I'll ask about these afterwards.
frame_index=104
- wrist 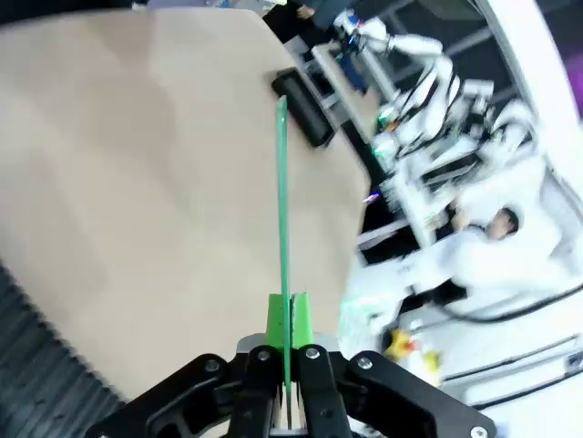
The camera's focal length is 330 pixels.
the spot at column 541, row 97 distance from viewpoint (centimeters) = 339.3
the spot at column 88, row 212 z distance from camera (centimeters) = 24.4
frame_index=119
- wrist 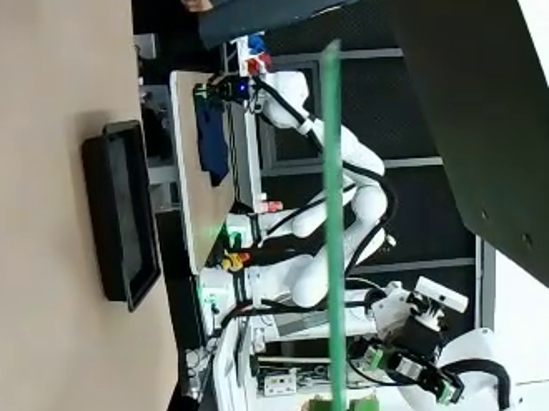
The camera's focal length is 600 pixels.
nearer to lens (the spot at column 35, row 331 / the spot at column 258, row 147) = spot at column 35, row 331
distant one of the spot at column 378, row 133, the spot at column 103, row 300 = spot at column 378, row 133
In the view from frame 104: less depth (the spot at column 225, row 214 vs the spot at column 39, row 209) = spot at column 39, row 209
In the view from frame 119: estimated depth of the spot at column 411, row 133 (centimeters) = 468.9
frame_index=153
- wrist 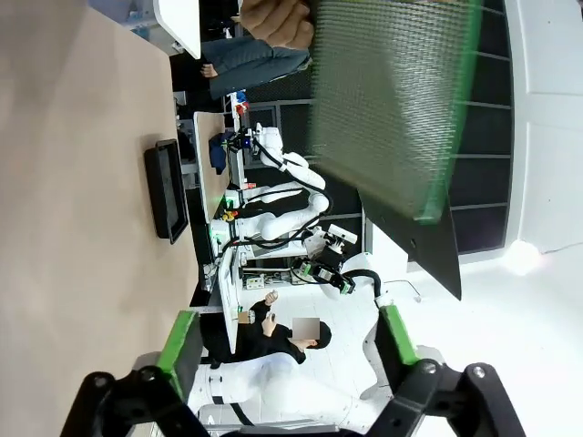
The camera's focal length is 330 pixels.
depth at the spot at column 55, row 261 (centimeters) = 25.9
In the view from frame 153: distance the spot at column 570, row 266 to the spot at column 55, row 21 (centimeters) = 605.5
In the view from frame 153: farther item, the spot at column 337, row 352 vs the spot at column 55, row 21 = spot at column 337, row 352
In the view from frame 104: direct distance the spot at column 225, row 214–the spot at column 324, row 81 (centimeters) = 179.7
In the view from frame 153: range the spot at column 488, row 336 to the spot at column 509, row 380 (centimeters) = 78.6
